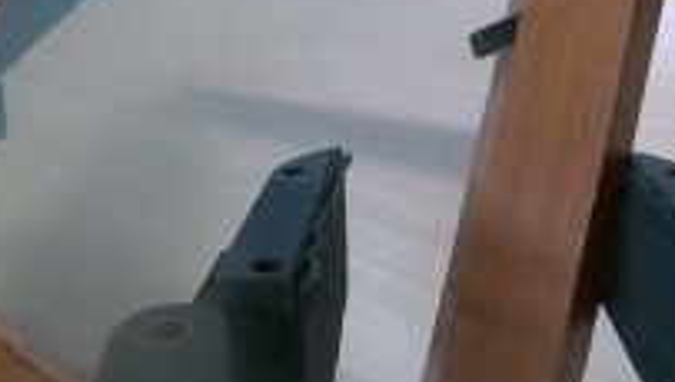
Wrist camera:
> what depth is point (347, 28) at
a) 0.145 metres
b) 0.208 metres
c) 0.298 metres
a)
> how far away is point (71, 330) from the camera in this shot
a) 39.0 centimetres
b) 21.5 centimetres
b)
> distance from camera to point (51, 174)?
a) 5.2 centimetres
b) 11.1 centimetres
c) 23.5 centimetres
c)
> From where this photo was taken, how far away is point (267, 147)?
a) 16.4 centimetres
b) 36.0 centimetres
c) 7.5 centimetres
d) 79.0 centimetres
a)
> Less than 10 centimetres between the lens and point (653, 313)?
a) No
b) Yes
b)
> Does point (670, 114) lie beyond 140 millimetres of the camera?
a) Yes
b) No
a)
